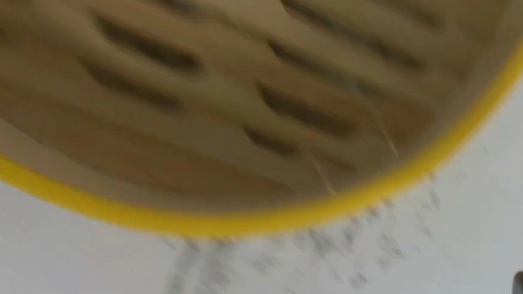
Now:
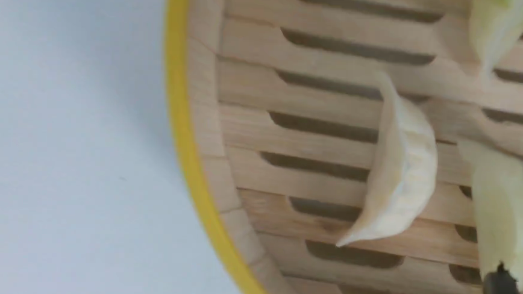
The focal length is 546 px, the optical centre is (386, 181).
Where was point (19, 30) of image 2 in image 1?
out of view
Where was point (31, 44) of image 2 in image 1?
out of view
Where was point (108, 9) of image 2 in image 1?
out of view
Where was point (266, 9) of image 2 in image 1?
out of view
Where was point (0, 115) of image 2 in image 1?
out of view
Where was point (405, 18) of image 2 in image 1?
out of view
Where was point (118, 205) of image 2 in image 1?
out of view
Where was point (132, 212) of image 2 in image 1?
out of view
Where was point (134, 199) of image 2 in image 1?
out of view
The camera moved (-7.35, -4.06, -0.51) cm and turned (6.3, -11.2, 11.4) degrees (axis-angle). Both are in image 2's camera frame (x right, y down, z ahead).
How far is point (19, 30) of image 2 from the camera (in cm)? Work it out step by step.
In image 1: out of view, so can't triangulate
Estimated depth ≈ 21.7 cm
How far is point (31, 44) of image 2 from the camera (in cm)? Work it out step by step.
In image 1: out of view, so can't triangulate
Estimated depth ≈ 21.8 cm
